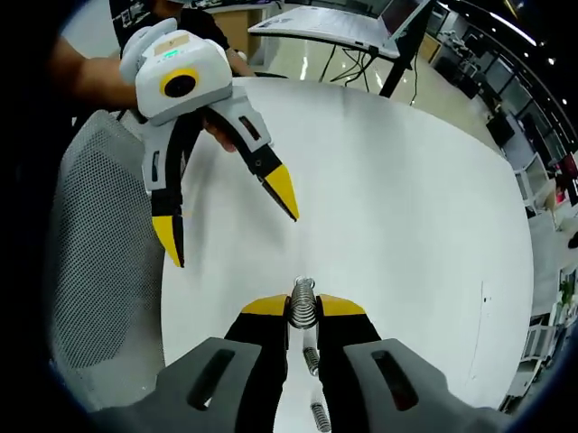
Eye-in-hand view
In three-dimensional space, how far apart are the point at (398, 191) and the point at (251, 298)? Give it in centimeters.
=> 26.4 centimeters
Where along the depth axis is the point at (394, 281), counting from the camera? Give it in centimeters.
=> 22.3 centimeters
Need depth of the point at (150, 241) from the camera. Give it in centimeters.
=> 21.9 centimeters
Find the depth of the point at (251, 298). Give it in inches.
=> 7.9 inches
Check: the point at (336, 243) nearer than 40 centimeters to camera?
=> yes
